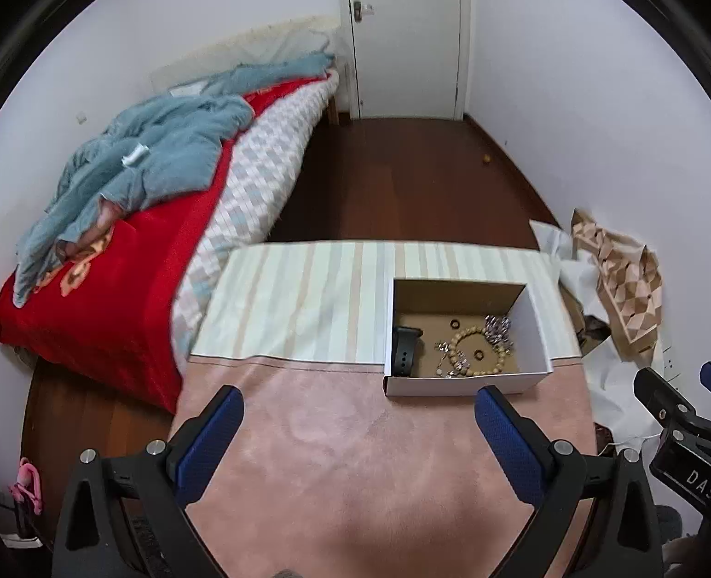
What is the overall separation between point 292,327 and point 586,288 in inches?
32.45

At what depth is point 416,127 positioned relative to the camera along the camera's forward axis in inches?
72.85

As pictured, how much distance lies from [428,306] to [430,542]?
0.291 m

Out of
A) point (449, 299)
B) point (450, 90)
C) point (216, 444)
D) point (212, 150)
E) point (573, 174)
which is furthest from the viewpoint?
point (450, 90)

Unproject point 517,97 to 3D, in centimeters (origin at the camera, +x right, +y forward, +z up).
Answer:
(88.4, 110.6, 107.9)

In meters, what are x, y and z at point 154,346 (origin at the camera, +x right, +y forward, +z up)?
(-0.311, 0.350, -0.084)

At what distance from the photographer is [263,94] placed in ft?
3.709

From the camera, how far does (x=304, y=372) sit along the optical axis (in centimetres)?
33.4

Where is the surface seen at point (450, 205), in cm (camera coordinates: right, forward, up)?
(44.0, 122.8, 39.5)

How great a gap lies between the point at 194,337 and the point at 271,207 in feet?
1.086

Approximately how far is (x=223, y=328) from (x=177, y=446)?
0.344 meters

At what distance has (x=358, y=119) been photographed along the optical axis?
2005 millimetres

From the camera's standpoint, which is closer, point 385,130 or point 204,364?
point 204,364

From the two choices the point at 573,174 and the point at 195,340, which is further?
the point at 573,174

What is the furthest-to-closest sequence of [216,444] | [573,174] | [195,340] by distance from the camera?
[573,174]
[195,340]
[216,444]

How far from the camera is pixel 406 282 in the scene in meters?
0.327

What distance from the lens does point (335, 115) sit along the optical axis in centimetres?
189.4

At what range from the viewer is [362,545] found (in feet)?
0.668

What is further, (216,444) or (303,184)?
(303,184)

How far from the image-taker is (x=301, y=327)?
1.214ft

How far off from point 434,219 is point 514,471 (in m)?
1.193

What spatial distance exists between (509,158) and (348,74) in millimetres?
1318

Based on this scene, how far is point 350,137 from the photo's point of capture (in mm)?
1762
